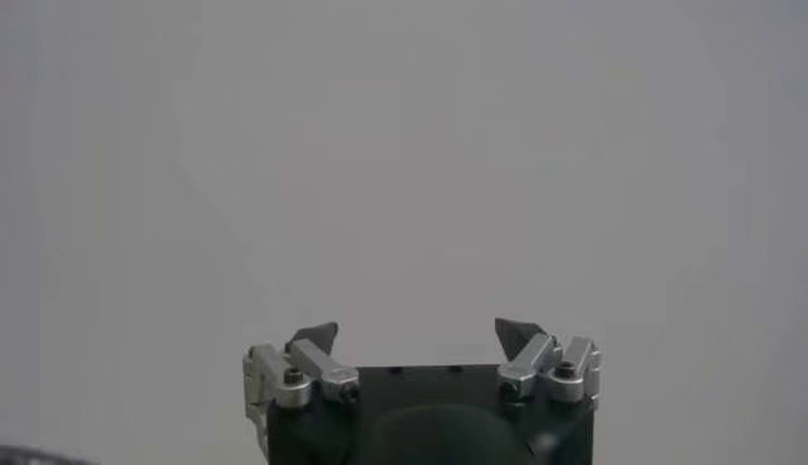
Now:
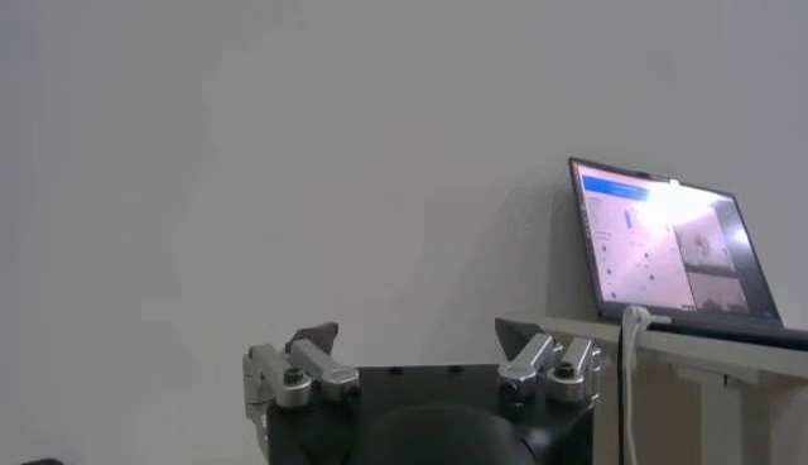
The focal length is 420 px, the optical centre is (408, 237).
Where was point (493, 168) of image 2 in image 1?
[783, 253]
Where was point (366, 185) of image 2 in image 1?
[609, 288]
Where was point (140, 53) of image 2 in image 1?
[365, 171]
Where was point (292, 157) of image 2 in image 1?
[519, 262]
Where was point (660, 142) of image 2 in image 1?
out of view
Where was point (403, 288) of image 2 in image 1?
[671, 423]
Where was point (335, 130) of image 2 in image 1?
[565, 226]
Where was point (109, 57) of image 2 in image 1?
[338, 179]
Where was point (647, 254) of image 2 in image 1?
out of view
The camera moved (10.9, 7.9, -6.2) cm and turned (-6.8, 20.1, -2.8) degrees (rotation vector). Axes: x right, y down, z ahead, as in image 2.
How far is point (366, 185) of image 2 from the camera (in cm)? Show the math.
Same point in image 1: (609, 288)
Lens distortion: small
Without the rotation = (609, 288) rotated by (6.8, -20.1, 2.8) degrees = (446, 240)
Parallax in x = 446 - 366 = 80 px
Pixels from centre = 446 - 408 = 38 px
Depth = (focal length × move right - pixels from centre × move ahead) / parallax = (420 × 10.9 - 38 × (-6.2)) / 80 = (4578 - (-235.6)) / 80 = 4813.6 / 80 = 60.2 cm
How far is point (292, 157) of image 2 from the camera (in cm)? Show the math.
Same point in image 1: (519, 262)
Lens distortion: small
Without the rotation = (519, 262) rotated by (6.8, -20.1, 2.8) degrees = (369, 213)
Parallax in x = 369 - 292 = 77 px
Pixels from centre = 369 - 408 = -39 px
Depth = (focal length × move right - pixels from centre × move ahead) / parallax = (420 × 10.9 - (-39) × (-6.2)) / 77 = (4578 - 241.8) / 77 = 4336.2 / 77 = 56.3 cm
